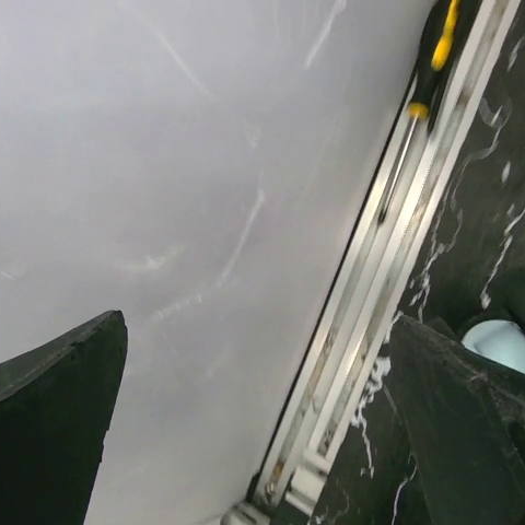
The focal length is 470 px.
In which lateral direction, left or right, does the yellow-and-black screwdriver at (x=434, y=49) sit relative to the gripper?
right

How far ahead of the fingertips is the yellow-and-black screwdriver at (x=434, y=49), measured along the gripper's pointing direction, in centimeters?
31 cm

